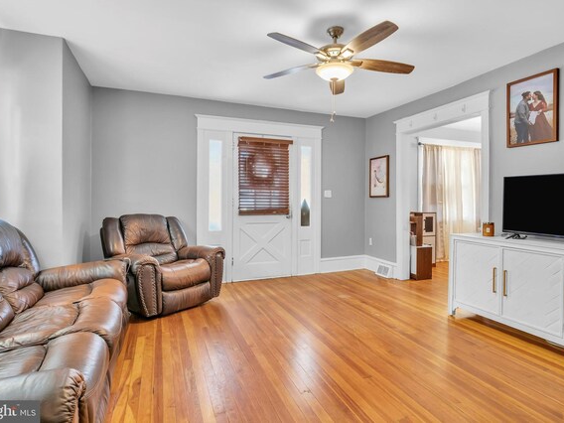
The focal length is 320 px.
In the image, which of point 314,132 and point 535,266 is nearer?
point 535,266

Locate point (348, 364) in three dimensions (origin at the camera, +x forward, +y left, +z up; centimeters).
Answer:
(236, -48, -112)

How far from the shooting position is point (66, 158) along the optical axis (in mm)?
3095

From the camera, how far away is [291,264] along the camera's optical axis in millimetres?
5271

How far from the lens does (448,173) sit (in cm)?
657

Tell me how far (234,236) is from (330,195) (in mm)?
1778

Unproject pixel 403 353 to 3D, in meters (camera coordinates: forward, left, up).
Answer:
(2.53, -0.96, -1.12)

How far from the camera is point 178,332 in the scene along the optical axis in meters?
2.99

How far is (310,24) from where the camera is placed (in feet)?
8.71

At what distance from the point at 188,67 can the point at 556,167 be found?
3792 mm

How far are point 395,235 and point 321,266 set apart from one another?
4.31ft

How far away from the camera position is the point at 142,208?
4453mm

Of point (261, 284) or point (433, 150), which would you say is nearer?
point (261, 284)

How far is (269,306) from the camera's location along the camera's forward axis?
12.2 ft

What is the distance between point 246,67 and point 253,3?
117cm

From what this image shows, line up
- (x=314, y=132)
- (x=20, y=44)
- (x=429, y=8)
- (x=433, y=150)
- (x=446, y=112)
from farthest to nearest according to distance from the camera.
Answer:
1. (x=433, y=150)
2. (x=314, y=132)
3. (x=446, y=112)
4. (x=20, y=44)
5. (x=429, y=8)

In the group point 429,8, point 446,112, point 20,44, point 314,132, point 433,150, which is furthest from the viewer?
point 433,150

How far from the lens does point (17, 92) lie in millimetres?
2862

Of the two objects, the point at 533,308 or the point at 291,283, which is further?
the point at 291,283

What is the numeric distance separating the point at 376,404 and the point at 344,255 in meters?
3.80

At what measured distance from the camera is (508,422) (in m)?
1.73

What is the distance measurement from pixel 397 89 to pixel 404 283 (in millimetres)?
2731

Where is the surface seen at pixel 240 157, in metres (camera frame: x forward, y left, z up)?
(4.89, 0.62, 0.81)
